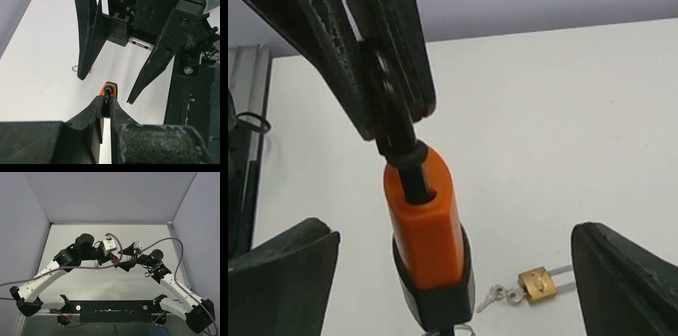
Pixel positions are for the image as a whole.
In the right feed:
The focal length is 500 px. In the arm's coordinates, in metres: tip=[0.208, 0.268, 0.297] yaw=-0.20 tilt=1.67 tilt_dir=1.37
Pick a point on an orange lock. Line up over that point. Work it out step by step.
Orange lock: pixel (427, 223)
Spot straight below the gripper: (453, 228)
Offset right in the image ≈ -0.006 m
Offset up in the image ≈ -0.008 m
Image right, in the arm's axes = (cos(yaw), sin(yaw)) = (cos(-0.20), sin(-0.20)) = (0.980, -0.199)
Image up, in the arm's axes = (-sin(yaw), cos(yaw)) = (0.199, 0.980)
Move = offset right · image right + offset up · image up = -0.006 · (0.980, -0.199) + (-0.008) · (0.199, 0.980) = (-0.007, -0.007) m
New position = tip + move = (0.208, 0.268) + (-0.007, -0.007) = (0.201, 0.261) m
Length of the move = √((-0.007)² + (-0.007)²) = 0.010 m
Lined up before moving (within 0.02 m)? 0.010 < 0.02, so yes
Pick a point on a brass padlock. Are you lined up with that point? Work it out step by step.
Brass padlock: pixel (537, 283)
Spot straight below the gripper: (453, 228)
Offset right in the image ≈ 0.074 m
Offset up in the image ≈ 0.161 m (measured parallel to the ground, though from here the point appears below the landing spot)
Image right, in the arm's axes = (cos(yaw), sin(yaw)) = (cos(-0.20), sin(-0.20)) = (0.980, -0.199)
Image up, in the arm's axes = (-sin(yaw), cos(yaw)) = (0.199, 0.980)
Move = offset right · image right + offset up · image up = 0.074 · (0.980, -0.199) + 0.161 · (0.199, 0.980) = (0.105, 0.143) m
New position = tip + move = (0.208, 0.268) + (0.105, 0.143) = (0.313, 0.411) m
Length of the move = √(0.105² + 0.143²) = 0.177 m
Lined up (within 0.02 m)? 0.177 ≥ 0.02, so no
